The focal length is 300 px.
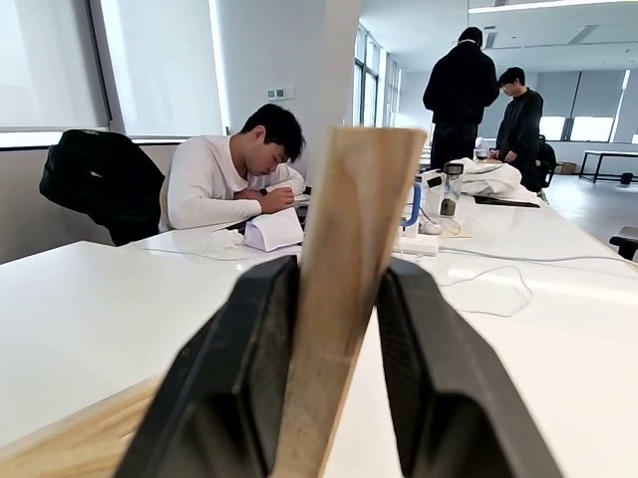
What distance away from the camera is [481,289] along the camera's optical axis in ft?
1.419

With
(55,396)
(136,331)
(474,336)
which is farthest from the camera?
(136,331)

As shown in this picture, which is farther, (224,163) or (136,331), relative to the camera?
(224,163)

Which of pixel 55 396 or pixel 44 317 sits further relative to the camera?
pixel 44 317

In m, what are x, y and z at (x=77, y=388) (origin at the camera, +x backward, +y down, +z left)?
(-0.284, 0.128, 0.232)

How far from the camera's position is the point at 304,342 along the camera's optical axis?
0.282 ft

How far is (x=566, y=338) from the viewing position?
0.336m

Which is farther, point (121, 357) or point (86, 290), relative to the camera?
point (86, 290)

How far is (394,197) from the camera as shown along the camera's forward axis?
0.073 metres

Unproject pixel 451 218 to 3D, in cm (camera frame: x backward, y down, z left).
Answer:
(-74.3, -8.5, -31.1)

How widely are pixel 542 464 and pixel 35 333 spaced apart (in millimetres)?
498

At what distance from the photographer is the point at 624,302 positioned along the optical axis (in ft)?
1.291

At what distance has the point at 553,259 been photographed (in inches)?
20.30

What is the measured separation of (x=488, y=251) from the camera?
21.89 inches

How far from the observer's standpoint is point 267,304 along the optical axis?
0.068 metres

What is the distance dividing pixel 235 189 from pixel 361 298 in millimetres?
937

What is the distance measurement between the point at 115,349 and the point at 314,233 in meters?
0.360

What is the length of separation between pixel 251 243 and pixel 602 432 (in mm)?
537

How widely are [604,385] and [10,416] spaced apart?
52.8 centimetres

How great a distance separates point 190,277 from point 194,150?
22.04 inches

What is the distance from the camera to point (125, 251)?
1.909ft

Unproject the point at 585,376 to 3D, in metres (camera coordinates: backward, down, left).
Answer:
(-0.286, 0.118, -0.248)

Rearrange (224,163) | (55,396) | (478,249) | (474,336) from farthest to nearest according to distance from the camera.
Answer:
1. (224,163)
2. (478,249)
3. (55,396)
4. (474,336)
